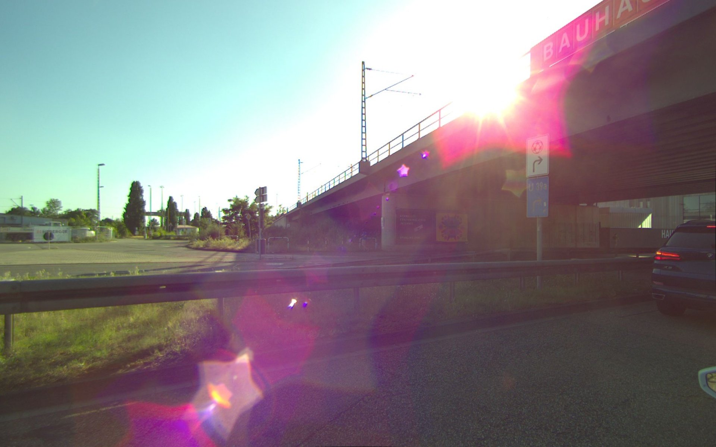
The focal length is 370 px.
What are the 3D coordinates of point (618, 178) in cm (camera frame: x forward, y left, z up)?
(2538, -1785, 318)

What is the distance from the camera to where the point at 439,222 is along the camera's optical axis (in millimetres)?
32614

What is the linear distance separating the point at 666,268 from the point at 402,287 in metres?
4.56

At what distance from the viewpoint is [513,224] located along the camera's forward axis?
3651 cm

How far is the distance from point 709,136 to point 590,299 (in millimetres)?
11634

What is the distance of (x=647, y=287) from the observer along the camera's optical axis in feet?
21.3

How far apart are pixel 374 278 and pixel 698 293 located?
5.11 metres

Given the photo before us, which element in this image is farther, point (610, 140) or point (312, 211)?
point (312, 211)

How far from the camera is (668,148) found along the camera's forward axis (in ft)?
52.0

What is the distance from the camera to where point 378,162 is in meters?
27.6

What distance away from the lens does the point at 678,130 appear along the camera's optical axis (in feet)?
45.0

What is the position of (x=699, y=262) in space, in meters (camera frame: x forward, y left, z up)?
(5.77, -5.32, -0.56)

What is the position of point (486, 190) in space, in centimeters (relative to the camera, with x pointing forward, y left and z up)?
(3316, -1138, 314)

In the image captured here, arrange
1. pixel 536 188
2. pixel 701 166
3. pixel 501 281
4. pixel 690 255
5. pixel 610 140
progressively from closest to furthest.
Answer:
pixel 690 255 → pixel 501 281 → pixel 610 140 → pixel 701 166 → pixel 536 188

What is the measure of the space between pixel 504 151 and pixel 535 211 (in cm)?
2381

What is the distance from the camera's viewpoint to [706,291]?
5743 millimetres

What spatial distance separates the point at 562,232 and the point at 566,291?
3640 centimetres

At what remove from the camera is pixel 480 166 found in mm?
20578

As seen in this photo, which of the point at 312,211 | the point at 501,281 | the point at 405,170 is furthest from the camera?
the point at 312,211

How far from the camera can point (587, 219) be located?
4133cm

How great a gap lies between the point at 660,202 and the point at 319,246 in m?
71.6

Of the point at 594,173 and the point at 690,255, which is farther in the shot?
the point at 594,173

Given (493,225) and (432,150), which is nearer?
(432,150)
